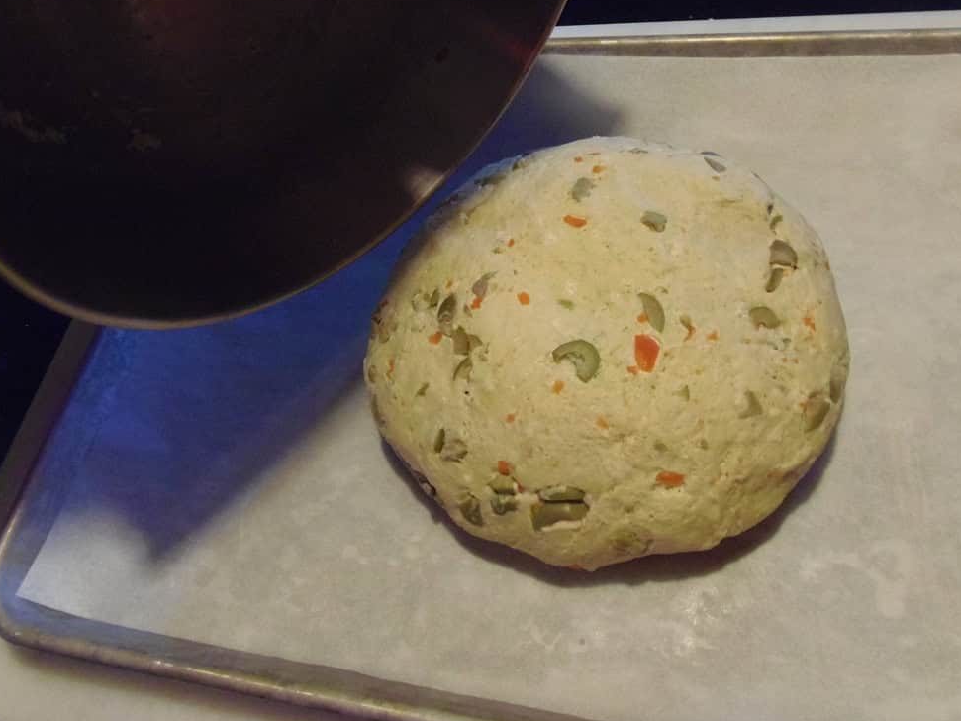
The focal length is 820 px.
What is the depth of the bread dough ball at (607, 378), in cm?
33.2
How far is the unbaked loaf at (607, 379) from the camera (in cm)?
33.2
